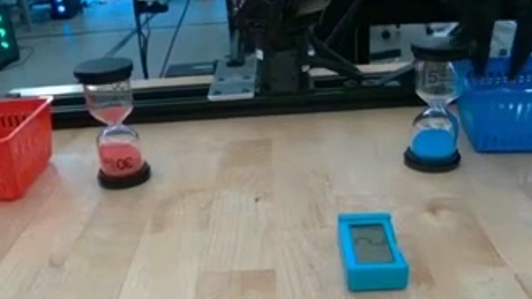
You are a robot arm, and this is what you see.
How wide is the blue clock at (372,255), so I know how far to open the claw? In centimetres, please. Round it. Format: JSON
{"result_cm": 3}
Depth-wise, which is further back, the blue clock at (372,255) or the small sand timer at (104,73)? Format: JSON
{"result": "small sand timer"}
